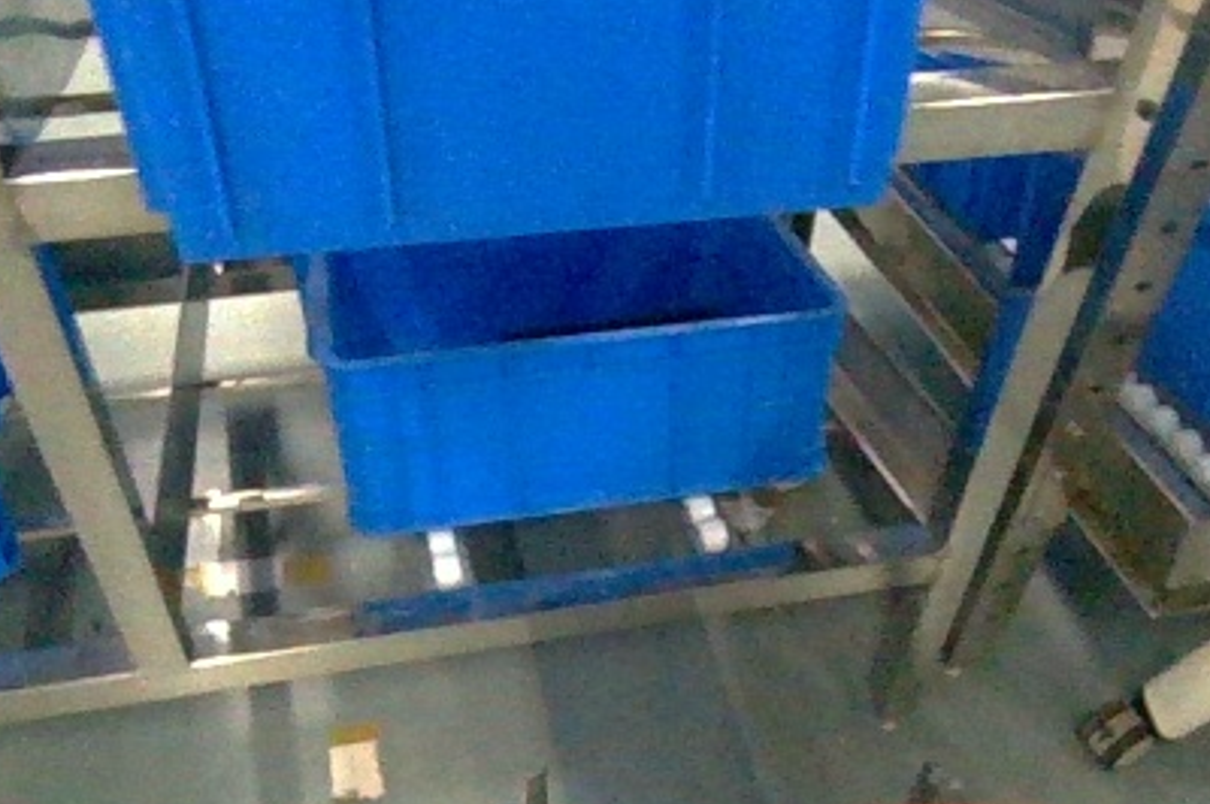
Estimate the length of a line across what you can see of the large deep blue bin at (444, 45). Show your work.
True size ≈ 32.5 cm
Endpoints: (107, 45), (912, 45)
Size in pixels = 912 - 107 = 805 px
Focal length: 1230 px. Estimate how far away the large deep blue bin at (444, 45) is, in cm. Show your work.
Distance from the camera = focal length * true size / size in pixels = 1230 * 32.5 / 805 = 49.7 cm
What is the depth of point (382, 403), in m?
0.952
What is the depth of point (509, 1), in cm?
47.2
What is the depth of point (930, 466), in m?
1.102
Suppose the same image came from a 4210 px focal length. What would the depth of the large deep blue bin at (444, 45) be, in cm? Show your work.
Distance from the camera = focal length * true size / size in pixels = 4210 * 32.5 / 805 = 170.0 cm
